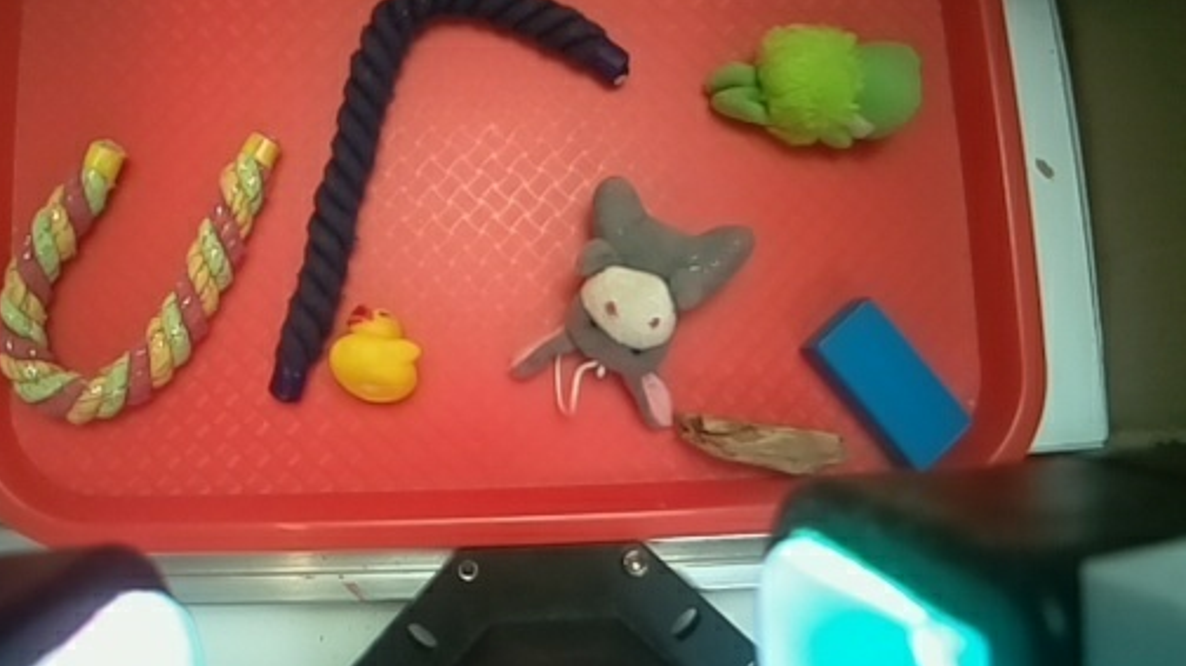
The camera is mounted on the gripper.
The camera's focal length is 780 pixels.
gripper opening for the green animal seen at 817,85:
4 cm.
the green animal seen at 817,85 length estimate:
8 cm.
